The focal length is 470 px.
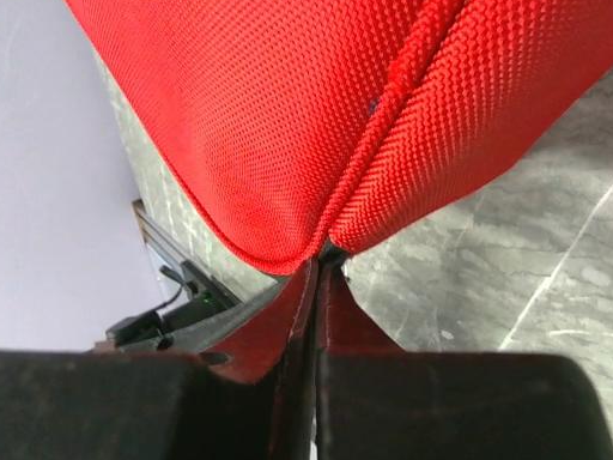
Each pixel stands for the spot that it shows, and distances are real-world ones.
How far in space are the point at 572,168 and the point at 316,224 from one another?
0.095 m

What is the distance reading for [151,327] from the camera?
526mm

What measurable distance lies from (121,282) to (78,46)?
0.378 m

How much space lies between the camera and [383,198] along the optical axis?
108mm

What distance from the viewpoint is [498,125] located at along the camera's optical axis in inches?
3.71

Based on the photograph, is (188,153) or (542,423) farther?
(188,153)

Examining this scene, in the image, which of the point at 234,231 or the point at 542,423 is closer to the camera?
the point at 542,423

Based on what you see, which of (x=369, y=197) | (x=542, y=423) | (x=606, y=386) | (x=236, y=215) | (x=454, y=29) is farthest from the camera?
(x=606, y=386)

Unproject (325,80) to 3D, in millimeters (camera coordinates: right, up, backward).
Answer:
(4, 30, -93)

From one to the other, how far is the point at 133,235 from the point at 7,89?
277mm

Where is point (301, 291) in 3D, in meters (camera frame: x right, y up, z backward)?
(-0.001, -0.015, -0.113)

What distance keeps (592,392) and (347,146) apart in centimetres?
7.7

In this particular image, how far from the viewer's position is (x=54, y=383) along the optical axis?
3.5cm

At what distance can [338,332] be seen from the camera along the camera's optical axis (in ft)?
0.288

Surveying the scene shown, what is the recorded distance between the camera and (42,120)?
0.662 m

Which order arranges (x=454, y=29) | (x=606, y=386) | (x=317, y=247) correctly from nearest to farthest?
(x=454, y=29) → (x=317, y=247) → (x=606, y=386)

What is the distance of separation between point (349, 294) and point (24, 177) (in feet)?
2.292

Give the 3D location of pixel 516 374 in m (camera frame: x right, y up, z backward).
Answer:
(0.015, -0.010, -0.032)

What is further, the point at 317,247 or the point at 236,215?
the point at 236,215

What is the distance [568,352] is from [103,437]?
7.89 inches

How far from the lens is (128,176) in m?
0.757

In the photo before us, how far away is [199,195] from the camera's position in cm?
17.1

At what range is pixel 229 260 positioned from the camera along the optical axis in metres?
0.507
